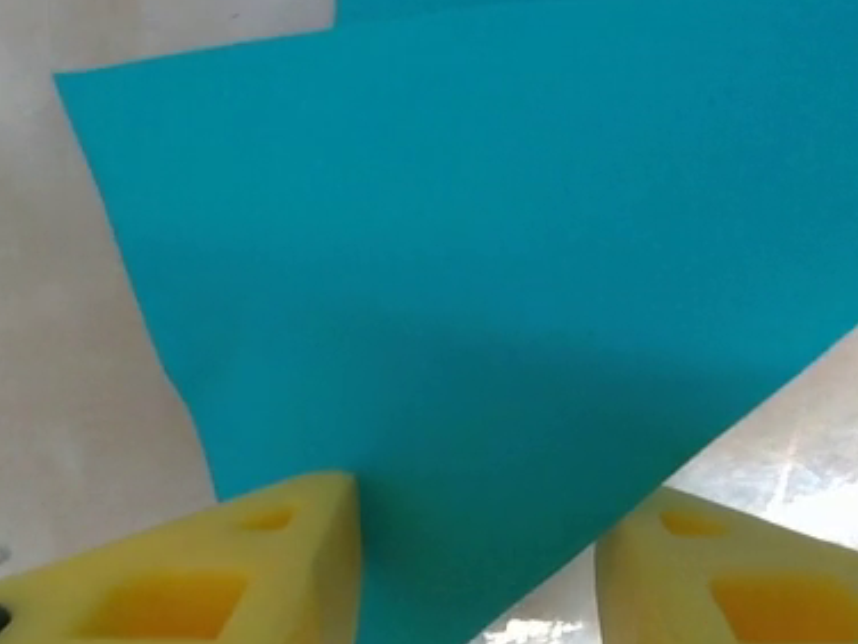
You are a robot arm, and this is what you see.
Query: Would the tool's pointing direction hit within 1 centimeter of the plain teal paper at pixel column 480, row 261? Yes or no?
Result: no
